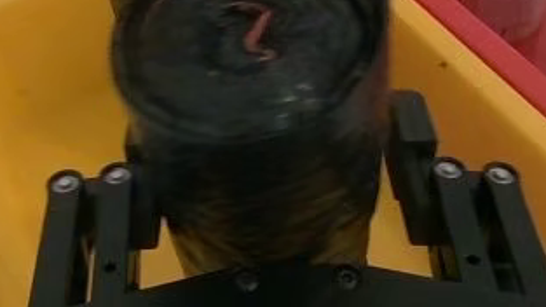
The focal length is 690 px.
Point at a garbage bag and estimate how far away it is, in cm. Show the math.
Position in the image: (252, 86)
Edge pixels: (120, 92), (385, 75)
Size in the image = sqrt((385 - 120)^2 + (92 - 75)^2) = 266 px
True size: about 4.2 cm
Depth = focal length * true size / size in the image = 690 * 4.2 / 266 = 10.9 cm
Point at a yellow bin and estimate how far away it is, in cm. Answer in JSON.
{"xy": [0, 95], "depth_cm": 28.2}
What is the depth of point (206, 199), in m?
0.113
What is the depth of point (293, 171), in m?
0.105
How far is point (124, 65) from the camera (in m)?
0.110
